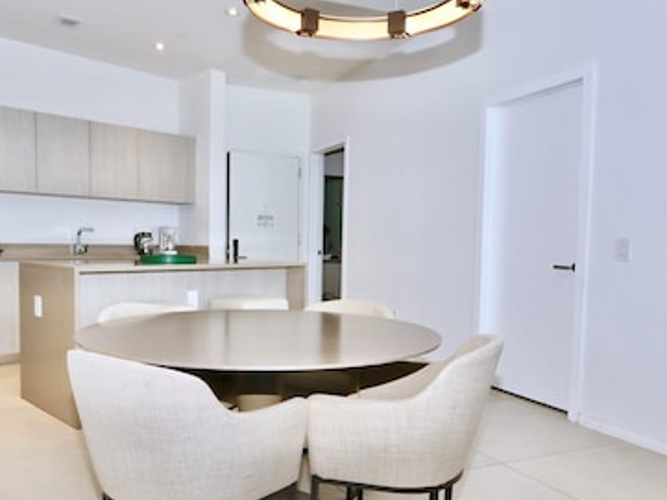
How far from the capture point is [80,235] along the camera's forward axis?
4.92 meters

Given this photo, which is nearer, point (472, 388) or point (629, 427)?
point (472, 388)

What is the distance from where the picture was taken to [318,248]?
623 centimetres

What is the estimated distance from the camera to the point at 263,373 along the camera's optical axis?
1.48 metres

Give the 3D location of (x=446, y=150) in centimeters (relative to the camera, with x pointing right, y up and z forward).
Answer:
(86, 77, 429)

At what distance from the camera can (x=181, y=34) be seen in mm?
4354

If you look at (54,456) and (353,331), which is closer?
(353,331)

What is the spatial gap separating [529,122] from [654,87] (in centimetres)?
86

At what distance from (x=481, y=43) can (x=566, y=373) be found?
232cm

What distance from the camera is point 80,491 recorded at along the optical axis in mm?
2167

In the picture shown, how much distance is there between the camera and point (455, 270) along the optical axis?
4200 millimetres

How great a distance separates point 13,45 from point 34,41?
19cm

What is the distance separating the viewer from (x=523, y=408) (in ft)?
11.5

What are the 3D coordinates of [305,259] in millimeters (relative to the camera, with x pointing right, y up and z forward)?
(-330, -107, 6132)

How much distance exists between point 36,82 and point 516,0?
3.99 meters

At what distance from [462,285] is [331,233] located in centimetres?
321

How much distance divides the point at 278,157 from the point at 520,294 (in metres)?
3.22

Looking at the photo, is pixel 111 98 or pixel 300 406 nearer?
pixel 300 406

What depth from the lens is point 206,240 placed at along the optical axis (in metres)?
5.33

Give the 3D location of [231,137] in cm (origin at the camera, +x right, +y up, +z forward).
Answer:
(-111, 121, 581)

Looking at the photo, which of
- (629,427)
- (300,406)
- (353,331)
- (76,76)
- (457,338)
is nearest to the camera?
(300,406)

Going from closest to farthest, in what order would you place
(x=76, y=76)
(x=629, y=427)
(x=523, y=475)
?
(x=523, y=475), (x=629, y=427), (x=76, y=76)

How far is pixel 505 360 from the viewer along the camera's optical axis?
3878mm
